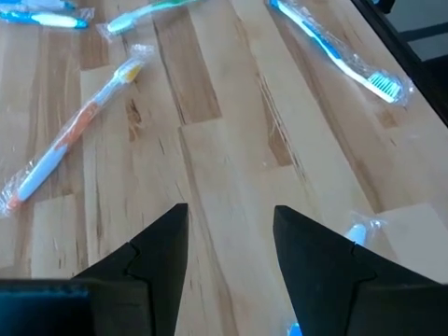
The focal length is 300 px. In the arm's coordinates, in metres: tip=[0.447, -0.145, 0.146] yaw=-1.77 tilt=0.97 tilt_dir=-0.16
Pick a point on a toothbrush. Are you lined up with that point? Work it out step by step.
Toothbrush: pixel (381, 83)
Where the gripper would land if lowered vertically: (230, 301)
Offset right in the image ≈ 0.142 m
Offset up in the image ≈ 0.170 m
Image right, in the arm's axes = (cos(yaw), sin(yaw)) = (cos(-1.77), sin(-1.77)) = (-0.198, -0.980)
Image up, in the arm's axes = (-sin(yaw), cos(yaw)) = (0.980, -0.198)
Move = offset right × image right + offset up × image up = 0.142 × (-0.198, -0.980) + 0.170 × (0.980, -0.198) = (0.138, -0.173) m
New position = tip + move = (0.447, -0.145) + (0.138, -0.173) = (0.585, -0.318) m
Distance to move = √(0.138² + (-0.173)²) = 0.221 m
Lined up (within 0.02 m)? 0.221 ≥ 0.02, so no
